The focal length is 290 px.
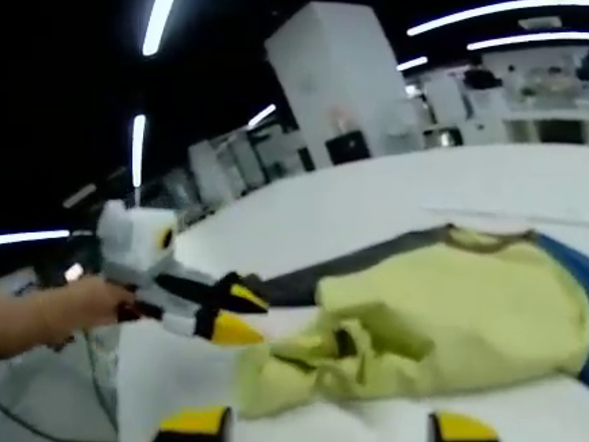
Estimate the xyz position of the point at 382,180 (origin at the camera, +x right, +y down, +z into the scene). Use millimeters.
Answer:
(258, -127, 812)

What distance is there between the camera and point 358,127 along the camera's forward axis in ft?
9.072

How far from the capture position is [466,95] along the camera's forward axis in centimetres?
191.4

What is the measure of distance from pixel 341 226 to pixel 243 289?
30.2cm

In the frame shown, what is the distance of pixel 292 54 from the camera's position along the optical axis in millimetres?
2937

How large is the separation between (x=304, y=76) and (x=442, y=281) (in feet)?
10.548

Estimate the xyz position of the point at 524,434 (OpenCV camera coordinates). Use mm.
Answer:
(133, 116, 86)

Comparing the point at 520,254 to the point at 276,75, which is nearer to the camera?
the point at 520,254

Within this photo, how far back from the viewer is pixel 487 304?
0.195 m

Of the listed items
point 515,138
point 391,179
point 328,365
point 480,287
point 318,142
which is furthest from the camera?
point 318,142

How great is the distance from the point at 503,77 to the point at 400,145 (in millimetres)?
3883

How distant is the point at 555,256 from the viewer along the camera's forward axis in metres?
0.201

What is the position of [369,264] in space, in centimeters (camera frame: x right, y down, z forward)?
(9.6, 5.4, 35.3)

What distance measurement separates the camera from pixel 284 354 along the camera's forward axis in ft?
0.755

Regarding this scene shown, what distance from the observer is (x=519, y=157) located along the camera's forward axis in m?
0.585

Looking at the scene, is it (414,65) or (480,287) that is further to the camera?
(414,65)

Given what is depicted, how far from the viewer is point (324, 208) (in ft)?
2.455

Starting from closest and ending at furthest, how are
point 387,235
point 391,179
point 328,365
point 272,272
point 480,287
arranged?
point 328,365 → point 480,287 → point 387,235 → point 272,272 → point 391,179

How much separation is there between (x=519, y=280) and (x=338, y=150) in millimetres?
2771

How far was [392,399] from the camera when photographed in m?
0.162

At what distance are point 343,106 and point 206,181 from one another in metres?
3.729

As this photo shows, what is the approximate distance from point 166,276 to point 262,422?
186 mm

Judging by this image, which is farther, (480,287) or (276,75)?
(276,75)
